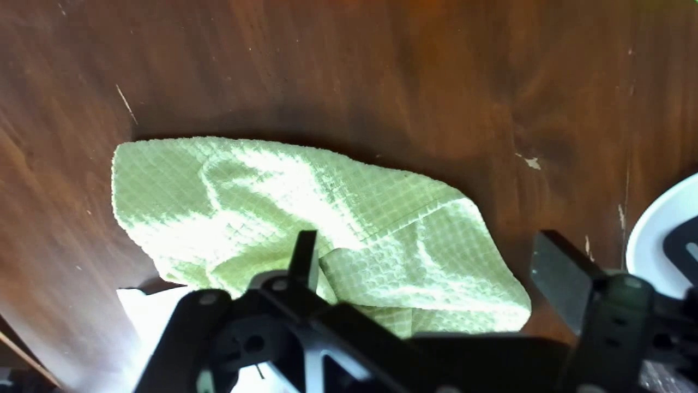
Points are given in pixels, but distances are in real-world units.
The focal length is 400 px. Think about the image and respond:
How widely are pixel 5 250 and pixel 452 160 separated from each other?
527 millimetres

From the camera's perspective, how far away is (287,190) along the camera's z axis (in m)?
0.340

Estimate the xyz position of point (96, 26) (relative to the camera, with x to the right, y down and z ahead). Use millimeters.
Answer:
(-205, -138, 323)

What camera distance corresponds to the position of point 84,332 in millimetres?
534

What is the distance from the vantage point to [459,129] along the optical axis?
31.0cm

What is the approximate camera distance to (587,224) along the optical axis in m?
0.329

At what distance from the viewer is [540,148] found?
30.6 cm

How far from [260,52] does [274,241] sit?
0.161 m

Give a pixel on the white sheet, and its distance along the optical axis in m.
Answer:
(155, 314), 0.482 m

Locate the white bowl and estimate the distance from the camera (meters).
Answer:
(646, 240), 0.310 meters

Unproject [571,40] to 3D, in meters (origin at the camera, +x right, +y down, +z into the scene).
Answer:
(0.148, -0.106, 0.269)

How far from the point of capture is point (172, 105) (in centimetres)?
34.7

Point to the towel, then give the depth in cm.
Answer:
(305, 202), 33.8 cm

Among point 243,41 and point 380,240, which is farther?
point 380,240

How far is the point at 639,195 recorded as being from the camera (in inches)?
12.25

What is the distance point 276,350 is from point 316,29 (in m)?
0.245

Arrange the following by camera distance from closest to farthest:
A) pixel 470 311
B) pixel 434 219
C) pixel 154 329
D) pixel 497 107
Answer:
pixel 497 107
pixel 434 219
pixel 470 311
pixel 154 329

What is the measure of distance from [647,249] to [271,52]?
1.083ft

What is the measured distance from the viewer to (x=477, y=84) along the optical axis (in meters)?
0.292

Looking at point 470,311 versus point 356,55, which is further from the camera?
point 470,311
